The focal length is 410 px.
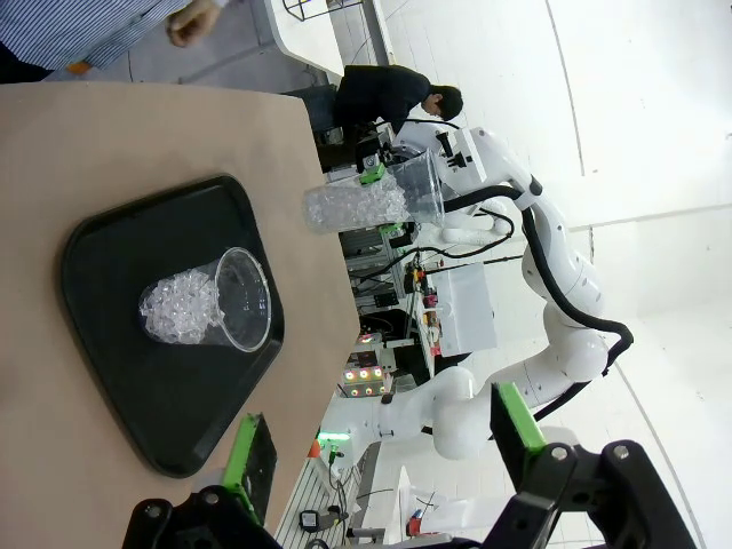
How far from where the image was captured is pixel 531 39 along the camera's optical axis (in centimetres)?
327.4

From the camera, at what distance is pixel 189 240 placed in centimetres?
44.0

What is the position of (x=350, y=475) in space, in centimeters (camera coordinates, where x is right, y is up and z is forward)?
(-7.1, -50.9, 110.2)

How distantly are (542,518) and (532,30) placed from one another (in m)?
4.371

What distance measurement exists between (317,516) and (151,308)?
698mm

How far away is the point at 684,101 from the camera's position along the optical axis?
3129 mm

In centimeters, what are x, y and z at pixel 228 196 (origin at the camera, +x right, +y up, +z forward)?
(-20.2, 13.8, 53.0)

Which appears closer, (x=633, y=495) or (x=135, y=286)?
(x=633, y=495)

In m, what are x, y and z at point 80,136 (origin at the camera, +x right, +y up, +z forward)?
(-0.262, 0.142, 0.281)

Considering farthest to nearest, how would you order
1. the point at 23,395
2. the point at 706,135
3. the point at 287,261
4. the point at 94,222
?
the point at 706,135 → the point at 287,261 → the point at 94,222 → the point at 23,395

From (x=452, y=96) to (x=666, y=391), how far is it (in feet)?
9.933

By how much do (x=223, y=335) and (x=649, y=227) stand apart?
4.752m

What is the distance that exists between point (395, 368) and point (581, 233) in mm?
2479

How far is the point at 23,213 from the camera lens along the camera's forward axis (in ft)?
0.742

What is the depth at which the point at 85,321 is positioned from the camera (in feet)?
0.934

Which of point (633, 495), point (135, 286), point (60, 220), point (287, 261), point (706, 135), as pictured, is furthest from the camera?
point (706, 135)

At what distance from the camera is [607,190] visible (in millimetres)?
3771

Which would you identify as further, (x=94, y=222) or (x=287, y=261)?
(x=287, y=261)

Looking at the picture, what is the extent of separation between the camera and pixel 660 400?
113.34 inches

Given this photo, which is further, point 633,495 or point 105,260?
point 105,260

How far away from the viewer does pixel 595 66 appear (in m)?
3.246

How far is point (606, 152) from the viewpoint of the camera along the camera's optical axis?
3.607 metres

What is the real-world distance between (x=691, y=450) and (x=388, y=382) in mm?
2533
